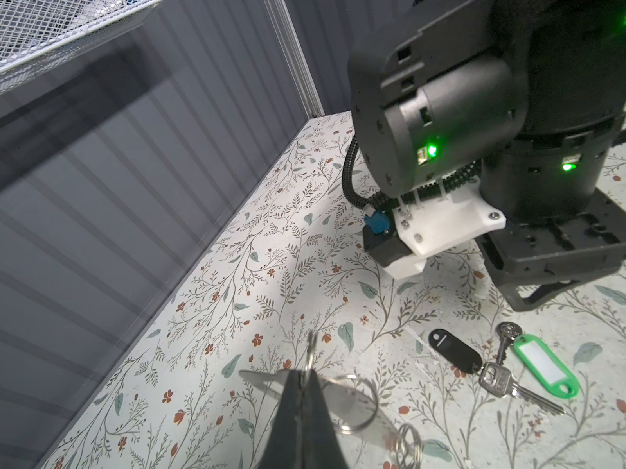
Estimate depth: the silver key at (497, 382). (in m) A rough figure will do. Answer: 0.23
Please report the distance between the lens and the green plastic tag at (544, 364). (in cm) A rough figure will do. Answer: 22
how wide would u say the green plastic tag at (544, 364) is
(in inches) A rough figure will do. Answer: 1
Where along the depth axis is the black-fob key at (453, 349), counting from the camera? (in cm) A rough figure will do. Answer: 25
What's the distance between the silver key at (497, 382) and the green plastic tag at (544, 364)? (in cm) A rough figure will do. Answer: 4
